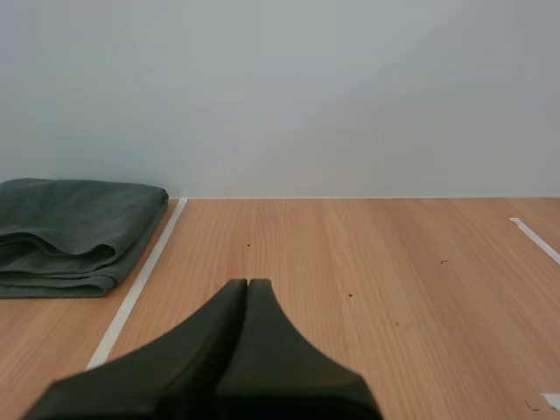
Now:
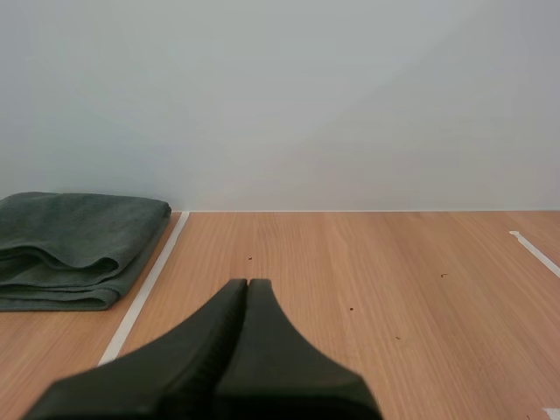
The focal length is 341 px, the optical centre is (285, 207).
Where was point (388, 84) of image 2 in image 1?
[389, 67]
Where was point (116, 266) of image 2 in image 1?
[113, 253]
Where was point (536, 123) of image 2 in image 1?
[540, 108]
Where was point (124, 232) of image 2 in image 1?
[121, 218]
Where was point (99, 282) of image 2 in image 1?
[96, 269]
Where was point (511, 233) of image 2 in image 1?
[511, 219]
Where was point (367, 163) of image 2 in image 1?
[367, 148]
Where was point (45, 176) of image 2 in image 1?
[39, 162]
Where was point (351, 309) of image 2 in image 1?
[350, 295]
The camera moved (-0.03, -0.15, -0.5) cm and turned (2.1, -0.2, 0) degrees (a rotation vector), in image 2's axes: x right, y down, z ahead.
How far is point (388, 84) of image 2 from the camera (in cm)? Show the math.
In image 1: (389, 67)
Lens distortion: small
Corrected for the turn = (389, 67) rotated by (-2.1, 0.2, 0) degrees = (389, 81)
Shift in y = 81 - 84 = -3 px, too small to triangulate
Depth: about 41.4 cm
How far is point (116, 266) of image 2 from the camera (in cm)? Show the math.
In image 1: (113, 253)
Lens distortion: small
Corrected for the turn = (113, 253) rotated by (-2.1, 0.2, 0) degrees = (114, 266)
Shift in x = 114 - 116 = -2 px, too small to triangulate
Depth: about 33.8 cm
